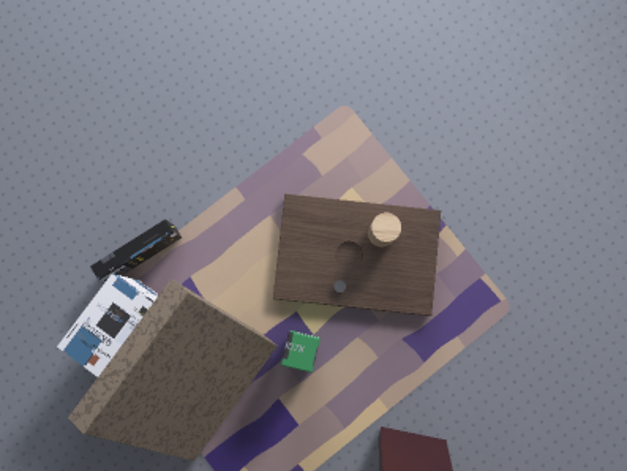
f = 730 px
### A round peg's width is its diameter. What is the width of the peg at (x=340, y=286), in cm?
0.9

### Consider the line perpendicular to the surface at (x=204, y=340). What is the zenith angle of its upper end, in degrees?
61

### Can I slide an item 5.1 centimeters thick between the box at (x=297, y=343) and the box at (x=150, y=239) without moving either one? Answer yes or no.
Yes

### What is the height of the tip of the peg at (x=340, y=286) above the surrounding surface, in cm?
0.6

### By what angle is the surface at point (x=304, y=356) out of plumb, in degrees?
90

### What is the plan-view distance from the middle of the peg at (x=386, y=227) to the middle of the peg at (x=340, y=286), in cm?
5.2

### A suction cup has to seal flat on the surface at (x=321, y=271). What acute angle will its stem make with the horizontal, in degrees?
90

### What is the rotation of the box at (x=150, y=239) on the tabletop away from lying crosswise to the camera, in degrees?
33

